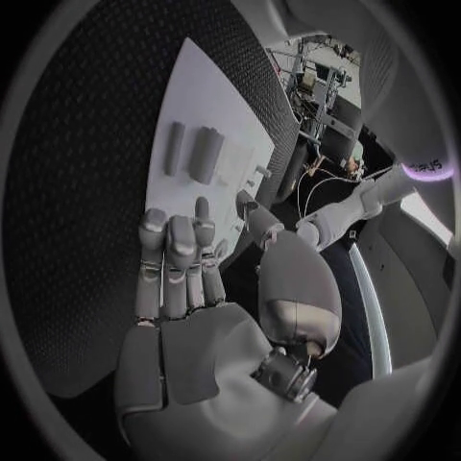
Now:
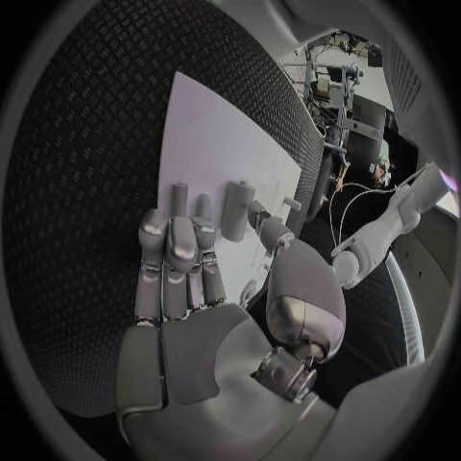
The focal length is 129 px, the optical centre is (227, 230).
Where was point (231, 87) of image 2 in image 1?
[225, 60]
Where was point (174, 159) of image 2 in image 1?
[176, 107]
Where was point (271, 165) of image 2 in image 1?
[249, 134]
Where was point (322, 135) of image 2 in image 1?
[297, 121]
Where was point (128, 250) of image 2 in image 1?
[125, 177]
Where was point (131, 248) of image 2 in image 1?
[128, 176]
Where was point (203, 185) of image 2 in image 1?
[194, 134]
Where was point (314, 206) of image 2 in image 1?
[285, 187]
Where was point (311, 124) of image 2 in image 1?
[288, 108]
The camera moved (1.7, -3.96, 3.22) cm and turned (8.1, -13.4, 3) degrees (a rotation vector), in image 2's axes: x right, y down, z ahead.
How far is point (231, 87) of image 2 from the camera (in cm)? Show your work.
Same point in image 1: (225, 60)
Lens distortion: too large to triangulate
Depth ~ 11.9 cm
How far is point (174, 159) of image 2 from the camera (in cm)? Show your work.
Same point in image 1: (176, 107)
Lens distortion: too large to triangulate
Depth ~ 11.1 cm
